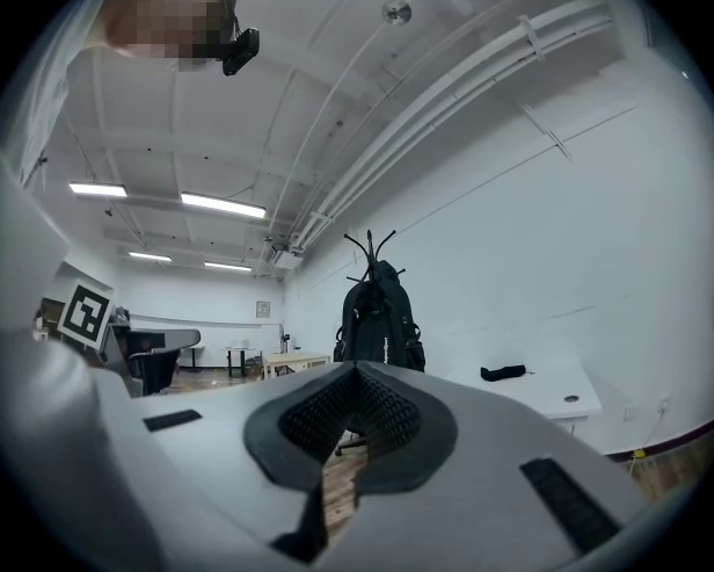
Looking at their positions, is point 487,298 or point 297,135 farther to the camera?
point 297,135

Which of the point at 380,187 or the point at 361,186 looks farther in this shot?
the point at 380,187

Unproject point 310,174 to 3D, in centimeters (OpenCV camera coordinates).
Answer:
(-76.0, -178.3, 247.0)

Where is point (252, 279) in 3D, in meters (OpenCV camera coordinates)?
(-3.231, -0.200, 4.933)

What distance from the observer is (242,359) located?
3847 millimetres

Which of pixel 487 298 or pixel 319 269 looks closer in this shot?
pixel 487 298

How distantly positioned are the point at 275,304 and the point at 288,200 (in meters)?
3.362

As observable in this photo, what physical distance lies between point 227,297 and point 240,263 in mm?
1059

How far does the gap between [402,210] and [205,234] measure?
4.287 metres

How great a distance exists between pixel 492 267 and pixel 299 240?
273.7cm

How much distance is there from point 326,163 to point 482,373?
124.58 inches

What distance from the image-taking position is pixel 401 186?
182.2 cm

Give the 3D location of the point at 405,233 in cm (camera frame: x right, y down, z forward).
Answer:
(50.1, -54.3, 173.8)

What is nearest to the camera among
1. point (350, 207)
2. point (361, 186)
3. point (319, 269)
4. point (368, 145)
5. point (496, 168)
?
point (496, 168)

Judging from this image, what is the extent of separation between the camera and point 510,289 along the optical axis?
93.1 centimetres

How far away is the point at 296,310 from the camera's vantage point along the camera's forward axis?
4.421m

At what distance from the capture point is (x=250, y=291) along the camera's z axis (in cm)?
483.8

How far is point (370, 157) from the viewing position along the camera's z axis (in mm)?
1423

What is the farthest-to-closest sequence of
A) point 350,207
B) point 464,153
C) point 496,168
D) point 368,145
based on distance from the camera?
point 350,207 > point 368,145 > point 464,153 > point 496,168

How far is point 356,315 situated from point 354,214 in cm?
225.4

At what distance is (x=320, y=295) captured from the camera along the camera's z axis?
3246 millimetres

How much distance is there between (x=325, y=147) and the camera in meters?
2.127

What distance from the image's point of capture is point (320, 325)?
3.122m
